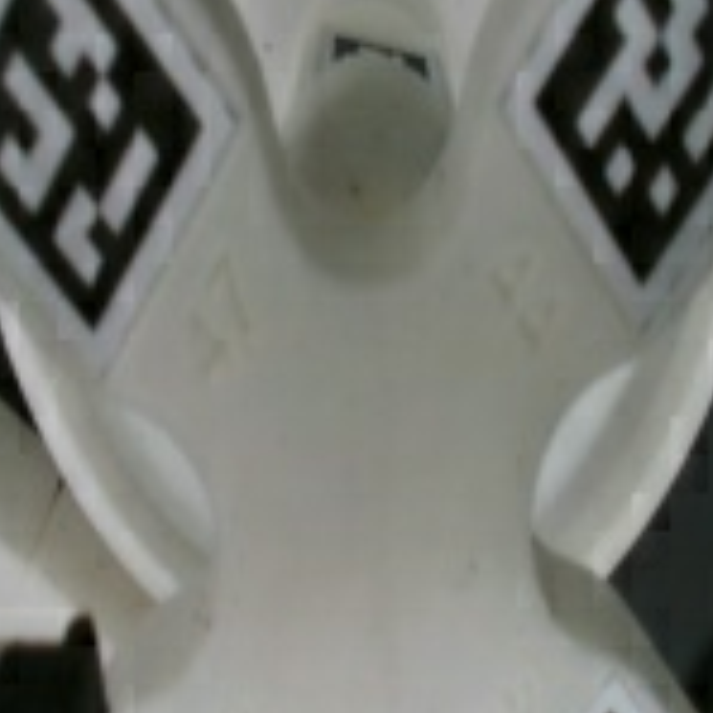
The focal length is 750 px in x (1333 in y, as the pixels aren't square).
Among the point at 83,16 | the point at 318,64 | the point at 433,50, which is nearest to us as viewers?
the point at 83,16

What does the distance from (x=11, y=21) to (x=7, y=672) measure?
39 mm

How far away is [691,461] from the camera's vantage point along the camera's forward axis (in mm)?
233

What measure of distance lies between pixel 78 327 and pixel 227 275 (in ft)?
0.060

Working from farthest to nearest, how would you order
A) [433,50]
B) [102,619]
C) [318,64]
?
[102,619], [433,50], [318,64]

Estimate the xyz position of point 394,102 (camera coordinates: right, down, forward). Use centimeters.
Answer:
(0.6, -2.4, 12.6)

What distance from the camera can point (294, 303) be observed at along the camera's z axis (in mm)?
92

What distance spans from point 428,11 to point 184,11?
0.119 m

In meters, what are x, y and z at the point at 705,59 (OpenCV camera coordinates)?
(0.040, -0.019, 0.086)

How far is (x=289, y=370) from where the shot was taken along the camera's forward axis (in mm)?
94

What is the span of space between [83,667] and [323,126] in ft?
0.209

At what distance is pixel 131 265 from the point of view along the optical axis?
0.294ft

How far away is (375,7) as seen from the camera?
0.178m

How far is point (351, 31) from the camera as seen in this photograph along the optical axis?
6.73 inches

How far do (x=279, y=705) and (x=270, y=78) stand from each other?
119 mm

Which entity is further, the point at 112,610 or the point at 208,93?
the point at 112,610

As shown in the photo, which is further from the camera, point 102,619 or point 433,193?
point 102,619

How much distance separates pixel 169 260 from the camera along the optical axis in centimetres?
9.0

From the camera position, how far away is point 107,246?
0.089m

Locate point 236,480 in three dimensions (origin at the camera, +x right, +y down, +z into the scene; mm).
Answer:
(-15, 9, 97)

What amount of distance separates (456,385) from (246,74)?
0.110 ft

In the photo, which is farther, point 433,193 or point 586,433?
point 586,433

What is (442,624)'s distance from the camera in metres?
0.104
